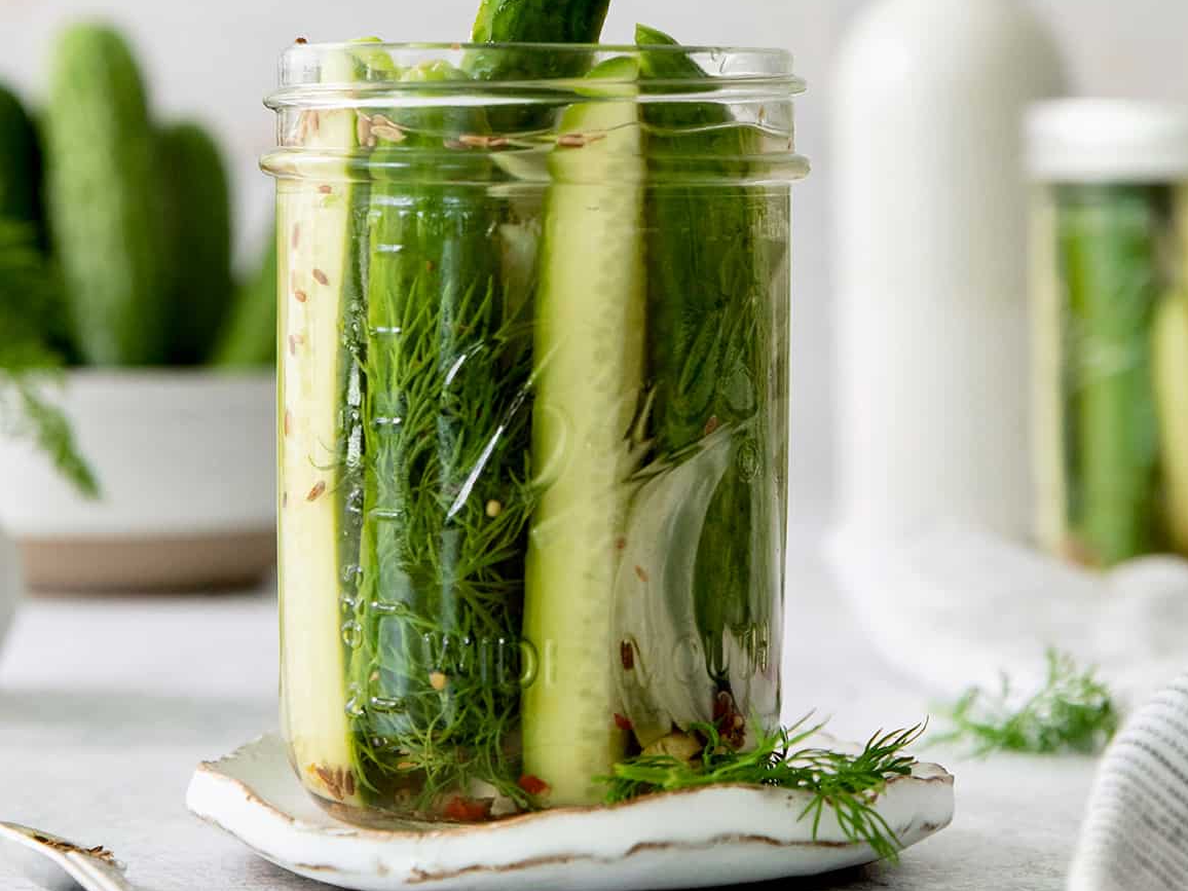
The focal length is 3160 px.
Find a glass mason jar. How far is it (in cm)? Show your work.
Position in the image: (529, 412)
Edges: (497, 813), (556, 49)
Size in the image = √((556 - 497)² + (813 - 49)²) = 766 px
Physical size ≈ 11.7 cm
Depth = focal length · physical size / size in the image = 3160 · 11.7 / 766 = 48.3 cm
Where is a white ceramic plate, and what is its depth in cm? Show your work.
Position in the image: (549, 837)
Edges: (193, 811), (943, 824)
Size in the image = √((943 - 193)² + (824 - 811)²) = 750 px
Physical size ≈ 11.2 cm
Depth = focal length · physical size / size in the image = 3160 · 11.2 / 750 = 47.2 cm
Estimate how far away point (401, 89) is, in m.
0.485
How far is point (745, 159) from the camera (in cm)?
49.2
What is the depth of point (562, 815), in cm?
46.4
